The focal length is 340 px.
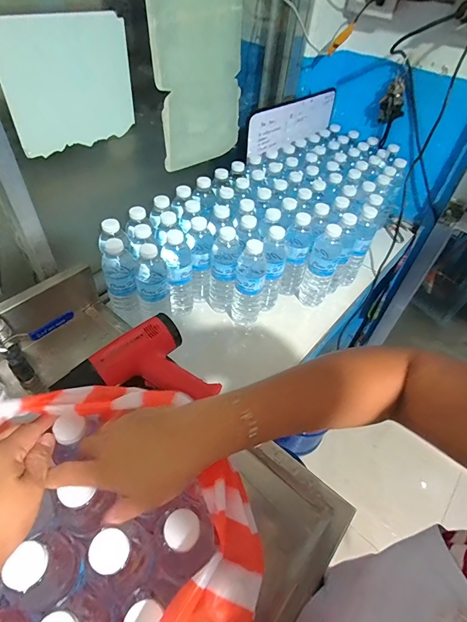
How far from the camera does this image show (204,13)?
61.4 centimetres

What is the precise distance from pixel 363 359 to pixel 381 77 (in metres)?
0.912

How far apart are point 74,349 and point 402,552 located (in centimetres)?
59.1

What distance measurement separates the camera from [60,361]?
0.638m

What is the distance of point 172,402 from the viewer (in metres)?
0.340

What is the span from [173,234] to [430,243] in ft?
2.753

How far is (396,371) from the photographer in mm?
313

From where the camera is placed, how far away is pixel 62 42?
48.3cm

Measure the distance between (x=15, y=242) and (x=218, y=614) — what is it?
61.5 centimetres

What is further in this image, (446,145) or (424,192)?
(424,192)

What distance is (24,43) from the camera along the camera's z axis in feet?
1.471

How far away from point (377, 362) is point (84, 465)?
0.908 feet

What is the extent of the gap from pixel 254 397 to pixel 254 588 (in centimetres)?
14.7

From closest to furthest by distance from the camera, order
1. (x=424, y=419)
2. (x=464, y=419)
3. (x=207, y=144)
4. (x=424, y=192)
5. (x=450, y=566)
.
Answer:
(x=450, y=566), (x=464, y=419), (x=424, y=419), (x=207, y=144), (x=424, y=192)

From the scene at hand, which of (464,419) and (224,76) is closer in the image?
(464,419)

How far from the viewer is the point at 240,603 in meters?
0.264

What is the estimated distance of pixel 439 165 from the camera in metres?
0.930

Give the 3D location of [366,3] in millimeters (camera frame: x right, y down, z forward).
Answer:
(323, -744, 830)

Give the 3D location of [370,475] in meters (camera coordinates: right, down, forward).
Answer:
(0.570, 0.684, 1.428)

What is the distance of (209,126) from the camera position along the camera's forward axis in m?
0.771

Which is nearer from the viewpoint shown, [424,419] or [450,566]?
[450,566]

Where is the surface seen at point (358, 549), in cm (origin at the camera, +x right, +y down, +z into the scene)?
(43.6, 83.4, 119.7)

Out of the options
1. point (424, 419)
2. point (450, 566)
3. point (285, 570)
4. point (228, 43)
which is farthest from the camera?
point (228, 43)
